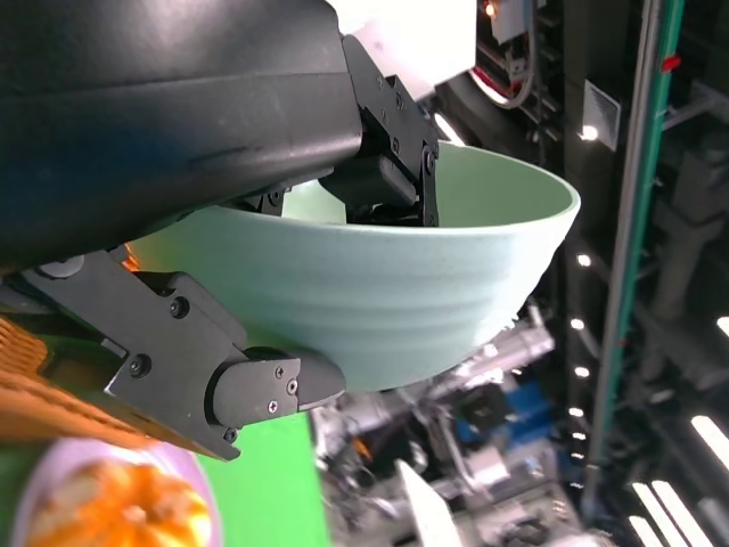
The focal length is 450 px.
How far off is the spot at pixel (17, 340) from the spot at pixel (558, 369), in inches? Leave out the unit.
254.1
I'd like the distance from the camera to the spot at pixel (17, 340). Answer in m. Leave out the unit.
0.314
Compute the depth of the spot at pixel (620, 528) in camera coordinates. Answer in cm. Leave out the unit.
571.2
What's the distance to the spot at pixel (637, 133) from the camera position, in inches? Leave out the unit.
129.3
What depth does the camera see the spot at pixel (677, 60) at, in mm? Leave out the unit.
2895
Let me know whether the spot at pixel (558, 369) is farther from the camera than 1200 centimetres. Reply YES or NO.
NO.
